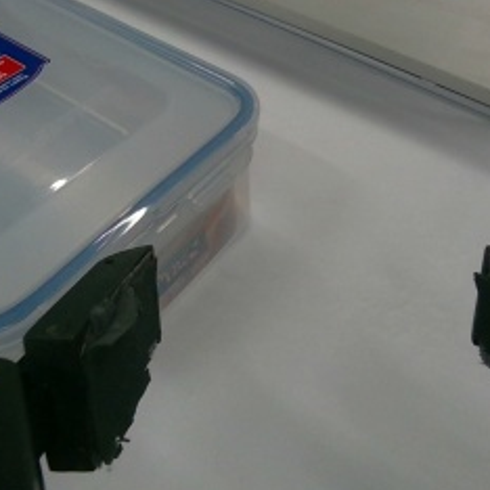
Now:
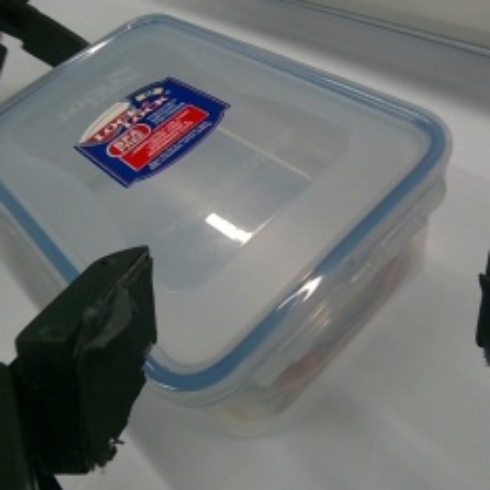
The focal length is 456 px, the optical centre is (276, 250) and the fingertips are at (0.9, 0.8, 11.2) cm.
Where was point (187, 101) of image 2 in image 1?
[3, 52]
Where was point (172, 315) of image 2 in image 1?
out of view
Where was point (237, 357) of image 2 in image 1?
[36, 299]
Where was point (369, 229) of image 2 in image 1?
[177, 182]
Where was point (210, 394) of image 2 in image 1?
[6, 337]
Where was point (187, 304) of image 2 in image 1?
out of view
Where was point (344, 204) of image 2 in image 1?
[157, 159]
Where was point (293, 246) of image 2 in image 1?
[104, 196]
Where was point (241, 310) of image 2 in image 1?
[46, 256]
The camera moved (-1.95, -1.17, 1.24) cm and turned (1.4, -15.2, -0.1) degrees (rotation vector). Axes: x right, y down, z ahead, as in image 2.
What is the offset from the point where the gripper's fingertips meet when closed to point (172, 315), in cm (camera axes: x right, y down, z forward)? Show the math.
Match in image 1: out of view, so can't triangulate
Estimated depth ≈ 13.0 cm
Right of the camera = (x - centre x) × depth / focal length = (172 - 276) × 13.0 / 456 = -3.0 cm
Down from the camera = (y - centre y) × depth / focal length = (315 - 250) × 13.0 / 456 = 1.9 cm
Offset = (right, down, depth) - fingertips = (-3.0, 1.9, 13.0) - (0.9, 0.8, 11.2) = (-3.9, 1.1, 1.8) cm
If I closed now, would that point be between the fingertips? maybe
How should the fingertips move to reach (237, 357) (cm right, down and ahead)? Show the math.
Match in image 1: (36, 299)
Lens distortion: small
Corrected for the turn = (36, 299) rotated by (-1.4, 15.2, 0.1) degrees = (174, 305)
Disparity in x = 174 - 237 = -63 px
Pixels from centre = 174 - 276 = -102 px
Depth = (focal length × move right - pixels from centre × move ahead) / disparity = (456 × (-1.95) - (-102) × 1.24) / (-63) = (-889.2 - (-126.48)) / (-63) = -762.72 / (-63) = 12.1 cm
Right of the camera = (x - centre x) × depth / focal length = (237 - 276) × 12.1 / 456 = -1.0 cm
Down from the camera = (y - centre y) × depth / focal length = (357 - 250) × 12.1 / 456 = 2.8 cm
Offset = (right, down, depth) - fingertips = (-1.0, 2.8, 12.1) - (0.9, 0.8, 11.2) = (-1.9, 2.0, 0.9) cm
If I closed now, would that point be between the fingertips? no
